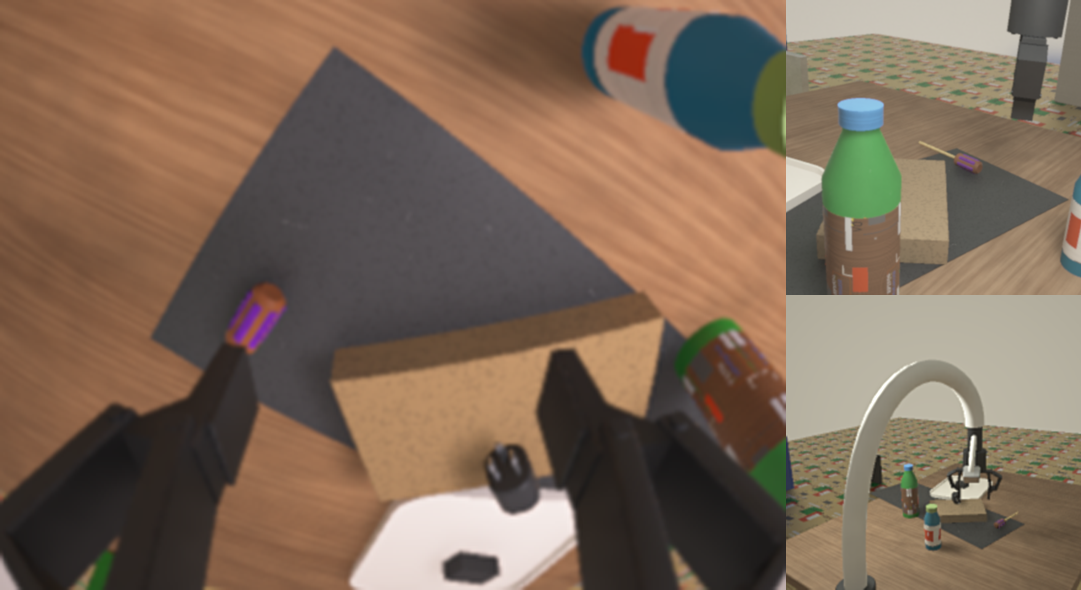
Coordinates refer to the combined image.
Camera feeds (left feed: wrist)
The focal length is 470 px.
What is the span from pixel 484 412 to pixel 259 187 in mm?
173

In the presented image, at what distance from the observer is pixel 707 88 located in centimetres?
10.4

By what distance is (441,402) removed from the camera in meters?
0.256

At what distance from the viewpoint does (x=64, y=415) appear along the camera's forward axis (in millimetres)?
326

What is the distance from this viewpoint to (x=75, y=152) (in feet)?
0.667

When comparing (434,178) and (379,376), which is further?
(379,376)

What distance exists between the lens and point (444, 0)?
0.169 metres

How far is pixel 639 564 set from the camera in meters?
0.061

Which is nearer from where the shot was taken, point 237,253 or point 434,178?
point 434,178

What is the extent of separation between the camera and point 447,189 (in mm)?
217

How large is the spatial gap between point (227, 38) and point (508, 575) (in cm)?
56.1

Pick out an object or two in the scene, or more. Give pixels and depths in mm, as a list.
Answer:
- screwdriver (256,317): 235 mm
- block (470,567): 406 mm
- charger (511,479): 257 mm
- bottle (721,81): 99 mm
- box (484,391): 252 mm

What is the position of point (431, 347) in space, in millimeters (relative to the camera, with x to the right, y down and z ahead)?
(21, 28, 256)

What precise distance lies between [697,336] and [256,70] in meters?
0.306

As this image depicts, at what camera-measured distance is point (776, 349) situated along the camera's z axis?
0.963 feet

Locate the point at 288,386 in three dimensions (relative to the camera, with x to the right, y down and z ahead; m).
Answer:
(-0.065, 0.059, 0.289)

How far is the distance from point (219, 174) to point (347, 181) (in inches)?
2.49
